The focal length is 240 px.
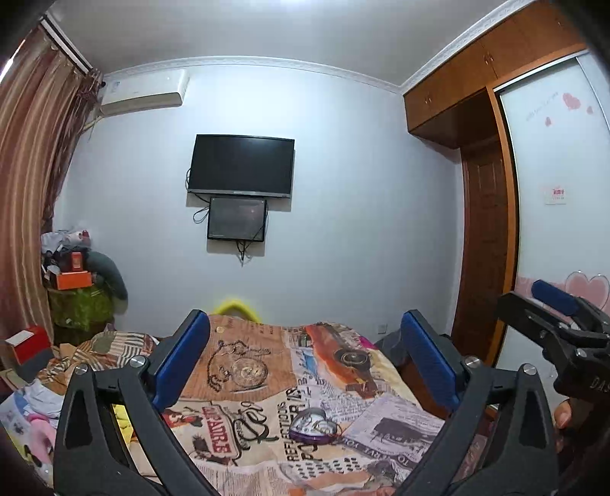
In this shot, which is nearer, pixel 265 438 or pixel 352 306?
pixel 265 438

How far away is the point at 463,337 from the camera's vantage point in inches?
69.81

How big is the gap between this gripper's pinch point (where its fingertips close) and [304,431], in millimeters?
420

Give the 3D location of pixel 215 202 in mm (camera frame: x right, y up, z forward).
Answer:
(-597, 288, 1458)

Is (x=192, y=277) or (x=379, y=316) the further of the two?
(x=379, y=316)

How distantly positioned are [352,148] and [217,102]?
1.138 metres

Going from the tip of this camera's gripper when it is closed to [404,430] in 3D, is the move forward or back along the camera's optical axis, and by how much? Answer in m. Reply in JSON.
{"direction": "forward", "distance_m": 0.229}

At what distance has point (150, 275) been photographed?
56.37 inches

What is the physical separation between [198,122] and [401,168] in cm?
169.5

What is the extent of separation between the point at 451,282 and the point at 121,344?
8.745ft

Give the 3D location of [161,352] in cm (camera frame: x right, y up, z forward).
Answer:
(-6.2, -4.6, 7.9)

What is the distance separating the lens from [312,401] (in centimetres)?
49.6

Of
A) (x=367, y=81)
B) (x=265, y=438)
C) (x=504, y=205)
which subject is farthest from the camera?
(x=367, y=81)

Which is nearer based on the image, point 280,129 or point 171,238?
point 171,238

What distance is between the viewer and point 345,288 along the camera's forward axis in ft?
5.774

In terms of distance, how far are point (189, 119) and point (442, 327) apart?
299.3 centimetres

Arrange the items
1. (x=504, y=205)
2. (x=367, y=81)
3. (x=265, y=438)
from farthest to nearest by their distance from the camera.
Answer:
(x=367, y=81)
(x=504, y=205)
(x=265, y=438)

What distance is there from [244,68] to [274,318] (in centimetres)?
204.3

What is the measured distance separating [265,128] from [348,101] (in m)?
0.764

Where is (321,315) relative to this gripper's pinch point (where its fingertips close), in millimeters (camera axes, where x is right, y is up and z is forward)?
(121, -496, 1601)

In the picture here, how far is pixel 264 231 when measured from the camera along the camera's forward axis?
1.548m

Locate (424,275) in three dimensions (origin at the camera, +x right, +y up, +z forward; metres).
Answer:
(1.079, -0.266, 1.923)

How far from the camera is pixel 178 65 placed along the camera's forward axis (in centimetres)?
135.5

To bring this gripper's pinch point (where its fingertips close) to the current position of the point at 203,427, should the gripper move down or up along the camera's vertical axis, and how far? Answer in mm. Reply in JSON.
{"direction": "down", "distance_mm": 352}

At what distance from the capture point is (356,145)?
68.18 inches

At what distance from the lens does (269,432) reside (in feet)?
1.221

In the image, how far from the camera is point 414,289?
190.8cm
